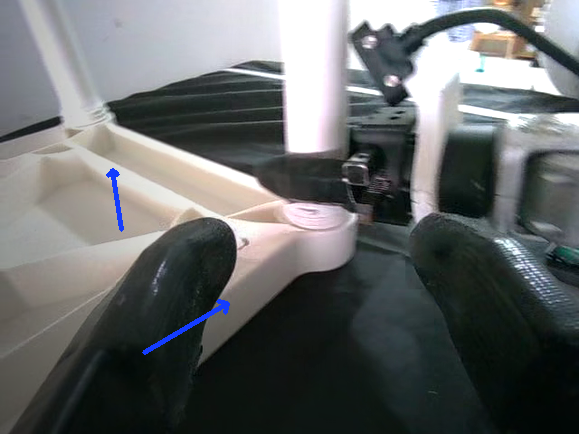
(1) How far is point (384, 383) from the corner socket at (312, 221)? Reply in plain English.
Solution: About 3.6 in apart.
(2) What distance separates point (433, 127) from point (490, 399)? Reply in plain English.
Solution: The distance is about 4.5 in.
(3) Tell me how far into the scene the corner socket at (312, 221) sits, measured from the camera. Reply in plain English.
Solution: The corner socket at (312, 221) sits about 8.3 in away.
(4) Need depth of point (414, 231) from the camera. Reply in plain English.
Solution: Point (414, 231) sits about 3.9 in away.
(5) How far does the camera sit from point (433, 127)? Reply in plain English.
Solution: Its depth is about 6.1 in.
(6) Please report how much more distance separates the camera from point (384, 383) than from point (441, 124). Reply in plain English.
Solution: 1.0 in behind.
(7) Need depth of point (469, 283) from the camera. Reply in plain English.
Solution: Depth: 2.9 in.
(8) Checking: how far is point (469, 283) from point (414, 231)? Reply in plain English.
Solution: Just about 1.1 in.
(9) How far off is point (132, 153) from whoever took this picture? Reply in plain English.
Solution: It's 14.5 in away.
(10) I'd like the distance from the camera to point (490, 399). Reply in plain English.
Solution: Its depth is about 2.6 in.
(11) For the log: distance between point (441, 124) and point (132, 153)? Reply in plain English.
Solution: Roughly 12.3 in in a straight line.
